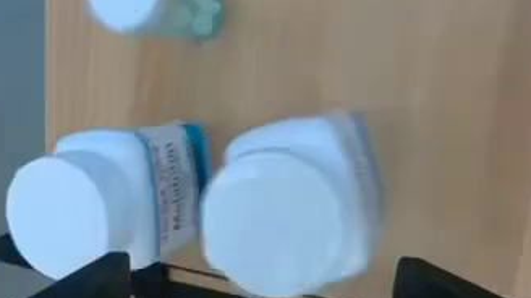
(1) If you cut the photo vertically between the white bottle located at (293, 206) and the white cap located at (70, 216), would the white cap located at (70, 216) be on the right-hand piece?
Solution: no
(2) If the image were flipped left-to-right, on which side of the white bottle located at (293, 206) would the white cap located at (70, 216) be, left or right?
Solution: right
